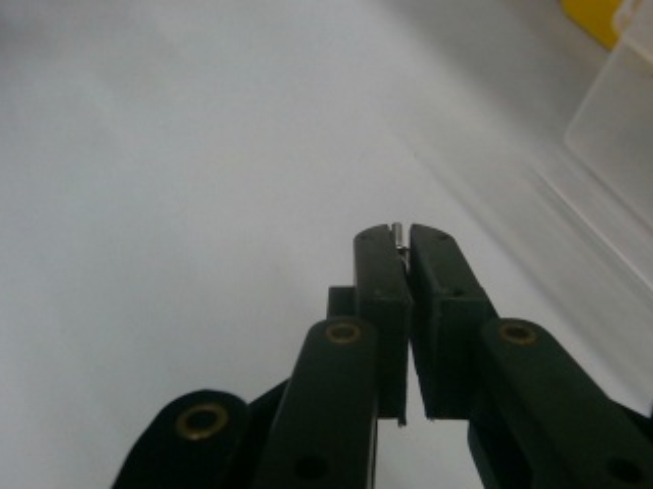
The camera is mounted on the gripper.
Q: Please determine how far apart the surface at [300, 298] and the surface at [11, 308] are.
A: Estimated: 13 centimeters.
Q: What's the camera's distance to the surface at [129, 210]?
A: It's roughly 22 centimeters from the lens.
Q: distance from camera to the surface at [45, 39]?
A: I'd estimate 26 centimeters.
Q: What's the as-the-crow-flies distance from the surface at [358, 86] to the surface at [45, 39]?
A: About 18 centimeters apart.
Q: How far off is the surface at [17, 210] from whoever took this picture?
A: The surface at [17, 210] sits about 23 centimeters away.
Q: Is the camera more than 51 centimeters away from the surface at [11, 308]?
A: no
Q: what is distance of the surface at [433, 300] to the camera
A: It's about 8 centimeters away.
